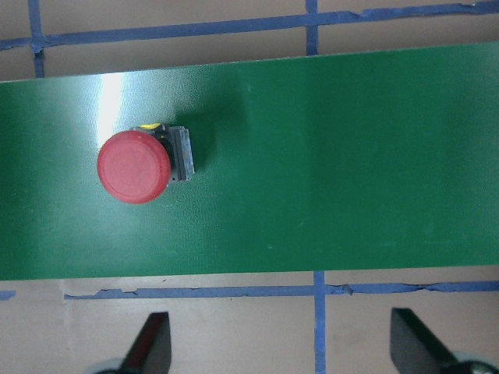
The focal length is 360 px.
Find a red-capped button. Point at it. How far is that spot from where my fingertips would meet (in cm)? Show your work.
Where the fingertips would meet: at (278, 320), depth ≈ 16.0 cm
Red-capped button: at (134, 169), depth ≈ 19.3 cm
Forward = object depth - fingertip depth = 19.3 - 16.0 = 3.3 cm
Right of the fingertips ≈ -7.5 cm
Down from the fingertips ≈ -6.8 cm
Total distance = √(forward² + right² + down²) = √(3.3² + (-7.5)² + (-6.8)²) = 10.6 cm
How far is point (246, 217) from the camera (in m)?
0.261
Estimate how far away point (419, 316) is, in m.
0.335
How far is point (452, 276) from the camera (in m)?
0.327
